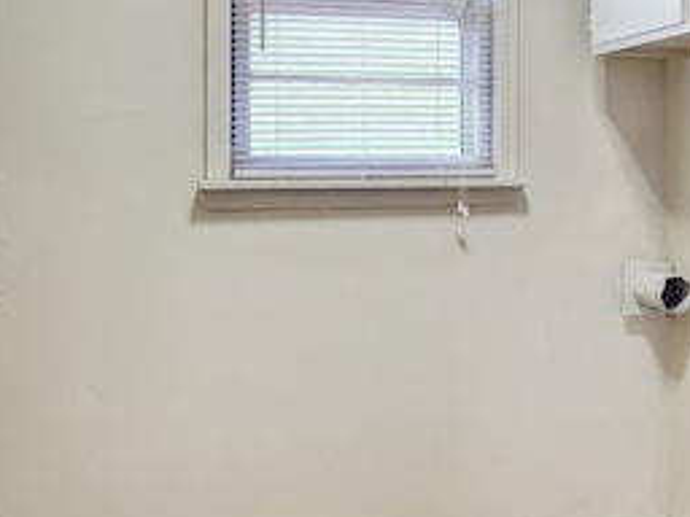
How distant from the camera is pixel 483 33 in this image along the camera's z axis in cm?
212

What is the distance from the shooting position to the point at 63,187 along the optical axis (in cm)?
197

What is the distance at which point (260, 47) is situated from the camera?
2.02 m

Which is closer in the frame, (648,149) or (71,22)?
(71,22)

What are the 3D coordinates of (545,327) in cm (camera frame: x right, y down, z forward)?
(60, 19, 227)

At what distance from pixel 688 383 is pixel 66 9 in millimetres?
2033

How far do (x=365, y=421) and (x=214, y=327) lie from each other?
0.50m

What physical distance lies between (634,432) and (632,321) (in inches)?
13.4

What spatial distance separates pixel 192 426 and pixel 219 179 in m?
0.66

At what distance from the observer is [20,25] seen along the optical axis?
1.89 m

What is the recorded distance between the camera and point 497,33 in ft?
6.94

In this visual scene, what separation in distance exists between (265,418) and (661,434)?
3.99ft

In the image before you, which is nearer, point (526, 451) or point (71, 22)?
point (71, 22)

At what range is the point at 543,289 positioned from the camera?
2.26 metres

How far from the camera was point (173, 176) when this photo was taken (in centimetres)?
202

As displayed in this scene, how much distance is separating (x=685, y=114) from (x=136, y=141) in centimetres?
157

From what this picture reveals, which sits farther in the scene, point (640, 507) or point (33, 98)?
point (640, 507)

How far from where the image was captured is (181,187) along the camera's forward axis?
2022 mm

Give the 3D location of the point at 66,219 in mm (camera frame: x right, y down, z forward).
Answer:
(-705, -111, 1980)

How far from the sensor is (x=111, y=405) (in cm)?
207

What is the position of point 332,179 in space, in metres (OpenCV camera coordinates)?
(-0.03, -0.22, 2.07)
